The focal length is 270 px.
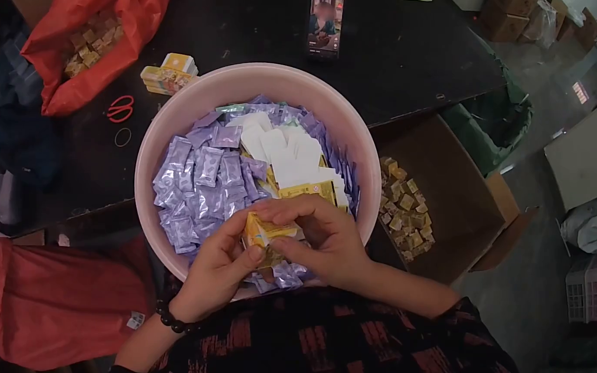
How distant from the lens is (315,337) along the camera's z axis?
0.23 metres

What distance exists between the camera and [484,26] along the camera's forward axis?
1.17m

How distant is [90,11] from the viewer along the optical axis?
0.43 m

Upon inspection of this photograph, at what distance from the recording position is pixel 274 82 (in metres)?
0.39

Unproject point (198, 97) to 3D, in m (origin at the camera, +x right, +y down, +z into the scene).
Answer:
(-0.150, -0.132, 0.364)

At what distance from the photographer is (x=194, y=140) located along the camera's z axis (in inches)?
14.79

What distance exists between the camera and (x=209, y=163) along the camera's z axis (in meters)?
0.37

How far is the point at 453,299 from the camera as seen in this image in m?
0.32

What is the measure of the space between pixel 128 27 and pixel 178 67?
18.5cm

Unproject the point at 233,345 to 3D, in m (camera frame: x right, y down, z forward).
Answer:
(-0.060, 0.160, 0.225)

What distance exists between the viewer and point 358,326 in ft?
0.78

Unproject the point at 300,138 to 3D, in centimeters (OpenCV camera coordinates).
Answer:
(0.3, -6.6, 36.9)

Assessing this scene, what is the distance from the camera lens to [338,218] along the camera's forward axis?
0.838ft

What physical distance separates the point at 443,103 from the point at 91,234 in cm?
148.1

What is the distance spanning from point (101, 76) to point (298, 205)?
0.62 m

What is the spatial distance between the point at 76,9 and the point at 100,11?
19.7 centimetres

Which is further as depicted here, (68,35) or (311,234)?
(68,35)

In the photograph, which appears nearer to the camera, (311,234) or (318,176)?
(311,234)

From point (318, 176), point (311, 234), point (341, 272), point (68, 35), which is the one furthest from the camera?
point (68, 35)

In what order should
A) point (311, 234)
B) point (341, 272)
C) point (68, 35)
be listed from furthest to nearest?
point (68, 35)
point (311, 234)
point (341, 272)

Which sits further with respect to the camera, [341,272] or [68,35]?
[68,35]

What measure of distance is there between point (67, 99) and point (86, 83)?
7.3 centimetres

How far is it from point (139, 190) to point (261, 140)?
0.20 m
